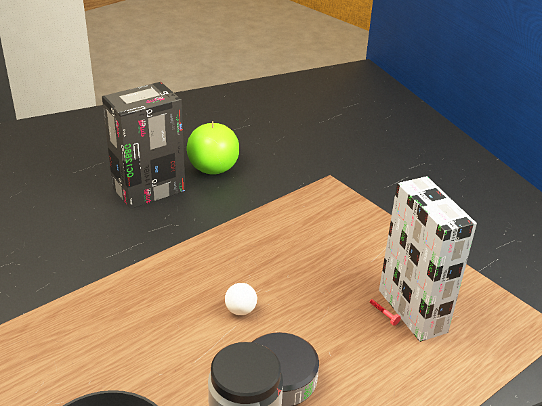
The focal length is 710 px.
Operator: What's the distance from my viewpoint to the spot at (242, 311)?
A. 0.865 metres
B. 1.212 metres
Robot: A. 0.865 metres
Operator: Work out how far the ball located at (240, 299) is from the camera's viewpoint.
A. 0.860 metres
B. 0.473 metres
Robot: A. 0.860 metres
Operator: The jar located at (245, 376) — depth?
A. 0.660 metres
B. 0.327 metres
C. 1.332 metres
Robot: A. 0.660 metres
